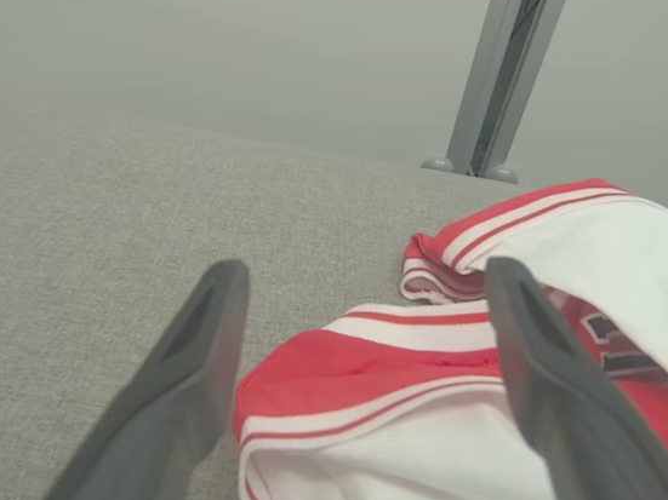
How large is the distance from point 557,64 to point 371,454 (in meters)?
0.565

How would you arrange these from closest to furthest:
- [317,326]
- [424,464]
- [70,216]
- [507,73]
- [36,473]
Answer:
[424,464], [36,473], [317,326], [70,216], [507,73]

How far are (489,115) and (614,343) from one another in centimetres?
49.2

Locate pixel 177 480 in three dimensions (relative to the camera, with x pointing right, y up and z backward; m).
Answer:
(-0.019, -0.029, -0.076)

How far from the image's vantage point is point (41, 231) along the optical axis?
27.2 centimetres

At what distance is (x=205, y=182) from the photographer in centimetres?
33.1

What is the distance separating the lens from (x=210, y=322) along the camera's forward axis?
89 mm

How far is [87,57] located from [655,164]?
646 mm

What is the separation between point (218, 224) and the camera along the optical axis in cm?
29.3

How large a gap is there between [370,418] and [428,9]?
51.9 centimetres

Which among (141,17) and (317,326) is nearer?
(317,326)

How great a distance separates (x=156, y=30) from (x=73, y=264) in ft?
1.482

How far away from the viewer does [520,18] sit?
58.9cm

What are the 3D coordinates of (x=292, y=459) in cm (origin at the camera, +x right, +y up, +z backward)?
(-1.1, -5.5, -15.7)

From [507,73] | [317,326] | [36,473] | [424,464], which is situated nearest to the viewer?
[424,464]

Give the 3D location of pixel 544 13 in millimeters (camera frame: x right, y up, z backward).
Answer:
(213, 239, -581)

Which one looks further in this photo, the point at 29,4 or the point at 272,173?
the point at 29,4

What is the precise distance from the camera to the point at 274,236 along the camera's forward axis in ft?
0.952

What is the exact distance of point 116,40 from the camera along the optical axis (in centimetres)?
64.2

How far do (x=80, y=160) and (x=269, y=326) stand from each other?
0.557ft

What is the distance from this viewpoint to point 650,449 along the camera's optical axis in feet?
0.214

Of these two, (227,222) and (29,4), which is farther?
(29,4)

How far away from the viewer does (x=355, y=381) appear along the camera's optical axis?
17.9 centimetres
